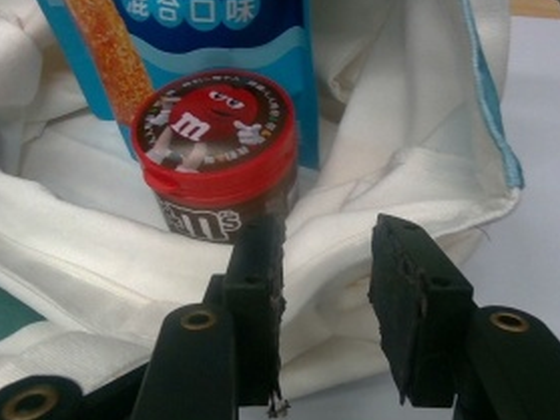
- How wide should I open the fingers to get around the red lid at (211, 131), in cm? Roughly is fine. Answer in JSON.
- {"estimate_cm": 6}
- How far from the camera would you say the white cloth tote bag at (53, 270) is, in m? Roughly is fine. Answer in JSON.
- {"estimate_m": 0.18}
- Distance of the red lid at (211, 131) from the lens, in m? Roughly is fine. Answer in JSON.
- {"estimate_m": 0.16}
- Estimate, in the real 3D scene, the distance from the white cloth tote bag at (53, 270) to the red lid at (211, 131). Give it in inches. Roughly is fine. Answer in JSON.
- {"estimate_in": 3}
